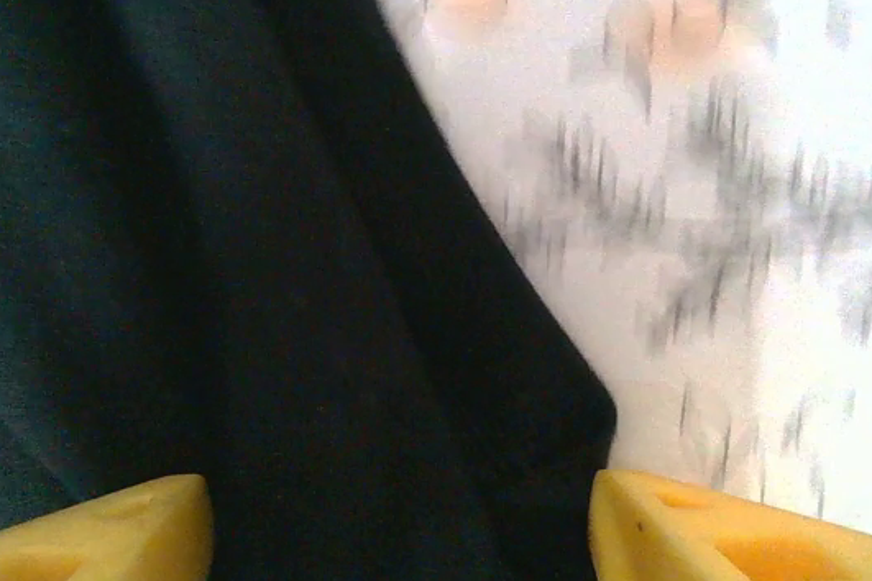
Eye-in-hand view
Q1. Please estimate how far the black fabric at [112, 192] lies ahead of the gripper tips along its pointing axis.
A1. That'd be 1.8 cm.

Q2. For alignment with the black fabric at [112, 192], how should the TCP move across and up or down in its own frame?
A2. Move the gripper 4.1 cm to the left and 4.2 cm up.

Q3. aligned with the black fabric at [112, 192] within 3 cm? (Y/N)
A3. N

